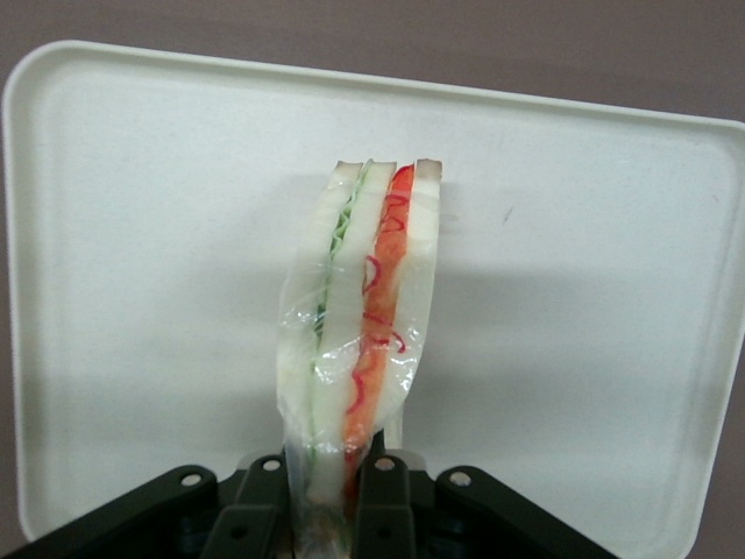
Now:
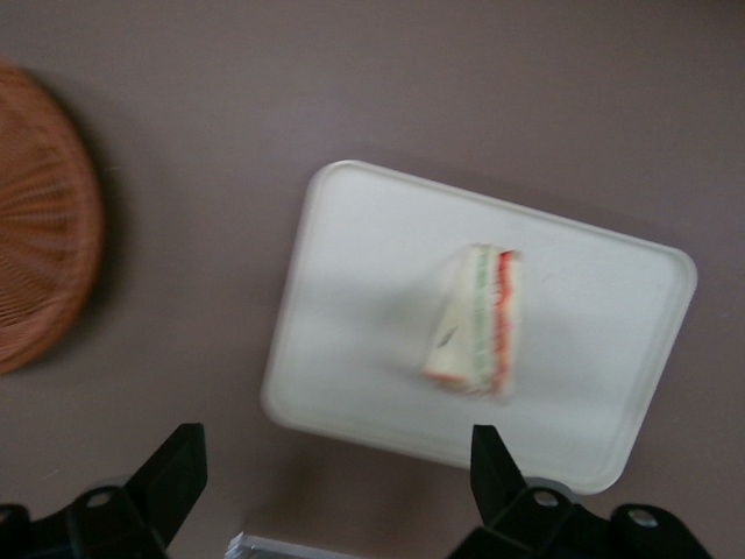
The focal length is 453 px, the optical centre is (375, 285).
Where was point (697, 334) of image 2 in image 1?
out of view
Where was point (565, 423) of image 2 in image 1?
[581, 469]
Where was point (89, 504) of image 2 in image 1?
on the gripper
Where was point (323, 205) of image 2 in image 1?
[41, 142]
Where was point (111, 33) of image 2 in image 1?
out of view
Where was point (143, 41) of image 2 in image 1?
out of view
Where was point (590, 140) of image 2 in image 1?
out of view
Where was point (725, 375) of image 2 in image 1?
out of view
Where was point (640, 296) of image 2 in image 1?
[679, 221]
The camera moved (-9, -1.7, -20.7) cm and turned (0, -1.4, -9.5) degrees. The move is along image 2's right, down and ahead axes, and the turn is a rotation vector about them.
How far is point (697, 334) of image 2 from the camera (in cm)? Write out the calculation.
In image 1: out of view, so can't triangulate
Depth by eye: about 45.3 cm
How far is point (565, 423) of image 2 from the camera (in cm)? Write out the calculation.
In image 1: (581, 469)
Lens distortion: small
With the camera's turn undone = (581, 469) rotated by (0, 1.4, 9.5) degrees = (561, 504)
Parallax in y = 504 - 423 = 81 px
Pixels from centre = 504 - 285 = 219 px
Depth = (focal length * move down - pixels from centre * move ahead) / parallax = (453 * (-1.7) - 219 * (-20.7)) / 81 = (-770.1 - (-4533.3)) / 81 = 3763.2 / 81 = 46.5 cm
